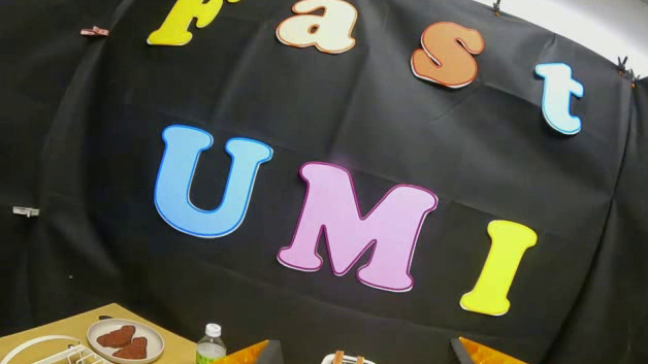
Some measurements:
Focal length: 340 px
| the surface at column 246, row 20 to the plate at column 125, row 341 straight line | 1.088 m. |
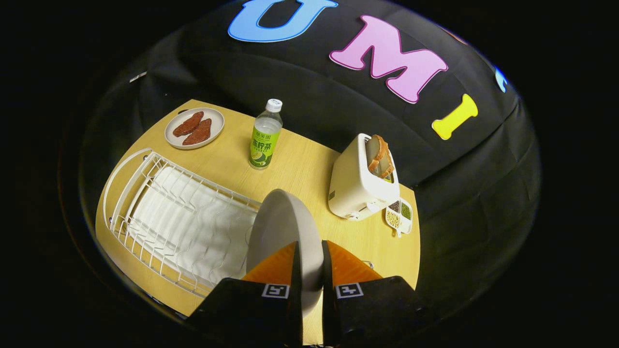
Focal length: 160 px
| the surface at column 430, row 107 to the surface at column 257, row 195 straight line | 0.684 m. |
